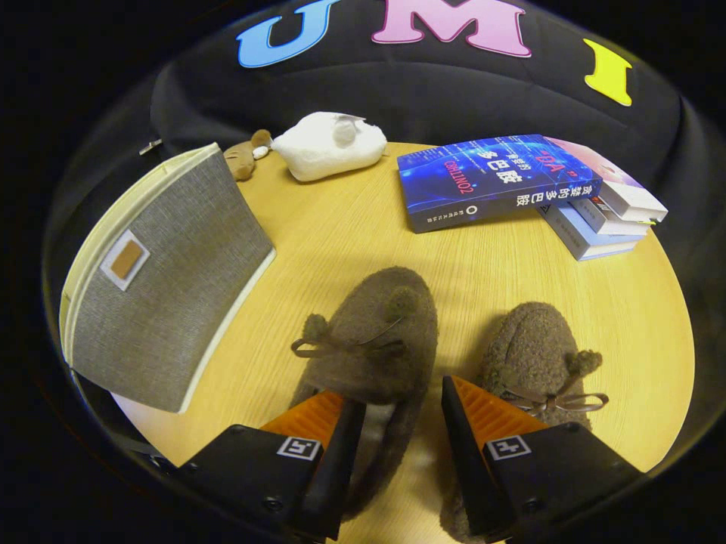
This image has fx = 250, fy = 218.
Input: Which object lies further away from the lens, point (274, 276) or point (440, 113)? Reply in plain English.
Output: Point (440, 113) is the farther one.
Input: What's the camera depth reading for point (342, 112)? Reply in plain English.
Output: Its depth is about 0.513 m.
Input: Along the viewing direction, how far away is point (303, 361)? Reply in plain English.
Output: Maybe 0.214 m.
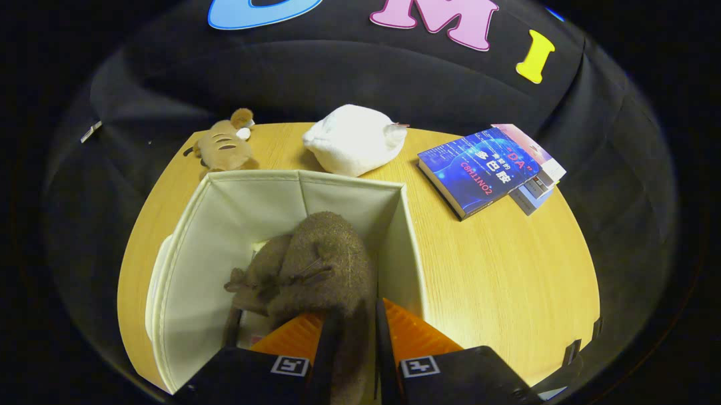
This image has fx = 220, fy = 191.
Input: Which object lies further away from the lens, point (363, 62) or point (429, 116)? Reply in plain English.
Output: Point (429, 116) is the farther one.
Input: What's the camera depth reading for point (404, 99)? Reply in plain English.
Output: Its depth is about 0.549 m.
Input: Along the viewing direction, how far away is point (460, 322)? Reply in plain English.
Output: Maybe 0.256 m.
